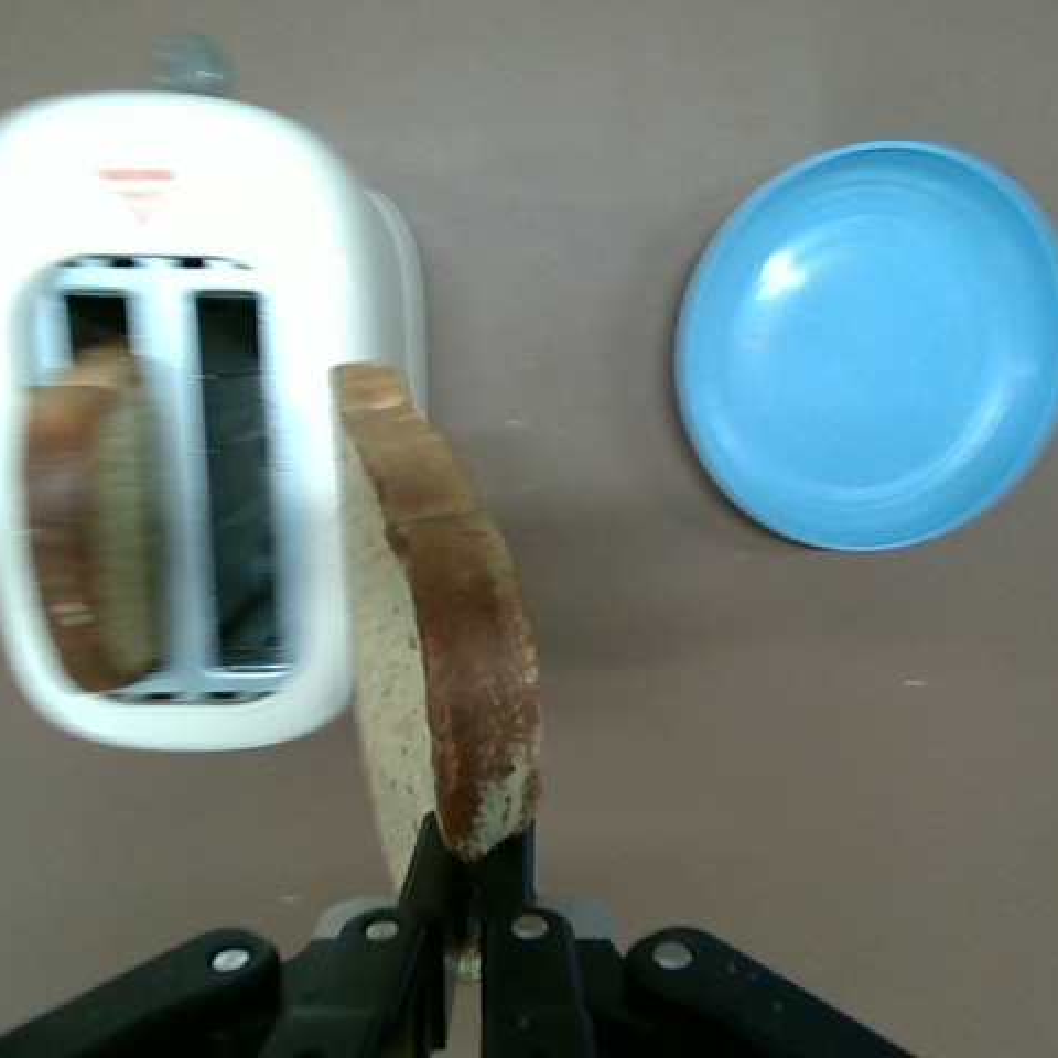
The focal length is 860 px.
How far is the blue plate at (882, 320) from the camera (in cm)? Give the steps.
Real size: about 19.7 cm
Opposite edges: (877, 144), (877, 547)
Size in pixels = 547 - 144 = 403 px
Depth = focal length * real size / size in pixels = 860 * 19.7 / 403 = 42.0 cm
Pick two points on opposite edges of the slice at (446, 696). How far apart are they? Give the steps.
Real size: about 7.6 cm
Opposite edges: (421, 420), (461, 857)
Size in pixels = sqrt((461 - 421)^2 + (857 - 420)^2) = 439 px
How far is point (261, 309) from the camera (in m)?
0.289
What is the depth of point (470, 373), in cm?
43.4
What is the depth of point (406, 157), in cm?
41.0
